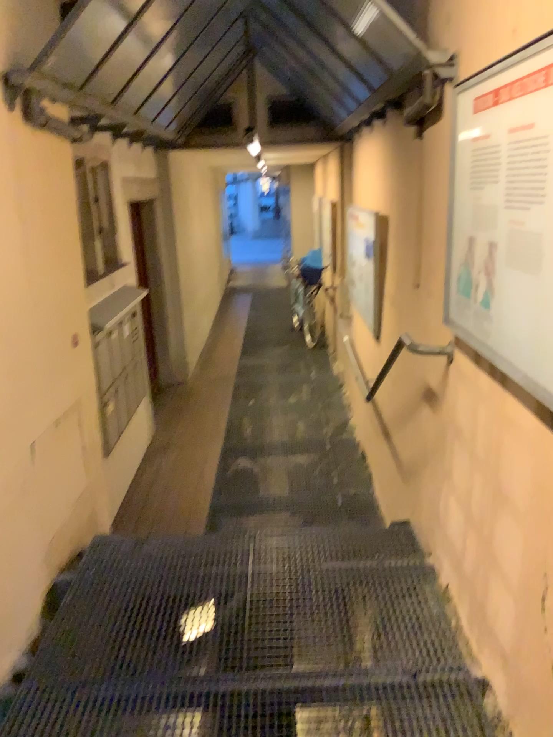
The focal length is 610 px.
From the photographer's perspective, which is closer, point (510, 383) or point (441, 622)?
point (510, 383)

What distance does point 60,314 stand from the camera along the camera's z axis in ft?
9.46

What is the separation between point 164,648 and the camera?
7.64 feet

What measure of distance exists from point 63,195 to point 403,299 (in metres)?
1.94

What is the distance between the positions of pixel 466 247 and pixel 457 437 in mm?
786

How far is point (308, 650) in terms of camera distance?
227 centimetres

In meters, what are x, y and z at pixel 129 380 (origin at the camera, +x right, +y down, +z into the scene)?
(-1.07, 0.14, 4.50)

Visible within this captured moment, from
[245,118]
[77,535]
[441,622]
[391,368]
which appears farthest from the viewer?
[245,118]

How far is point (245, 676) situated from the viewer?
2.17m

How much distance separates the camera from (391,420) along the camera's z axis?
389cm

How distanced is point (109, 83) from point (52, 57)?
67 centimetres

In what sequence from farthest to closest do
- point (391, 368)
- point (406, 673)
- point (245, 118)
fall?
point (245, 118)
point (391, 368)
point (406, 673)

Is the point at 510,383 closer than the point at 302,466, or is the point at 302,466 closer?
the point at 510,383

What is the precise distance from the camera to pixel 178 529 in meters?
4.08

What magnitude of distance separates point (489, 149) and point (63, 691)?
7.63 ft

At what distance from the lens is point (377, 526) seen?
3.19 m

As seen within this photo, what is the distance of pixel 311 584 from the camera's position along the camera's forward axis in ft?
8.73

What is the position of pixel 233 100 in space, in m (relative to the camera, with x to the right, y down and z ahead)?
(-0.33, -2.03, 4.76)

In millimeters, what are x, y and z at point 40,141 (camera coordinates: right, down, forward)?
(-1021, -954, 2652)

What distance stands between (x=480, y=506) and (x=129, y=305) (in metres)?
3.25

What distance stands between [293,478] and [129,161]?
2863 millimetres

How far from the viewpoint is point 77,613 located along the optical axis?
2.55 m
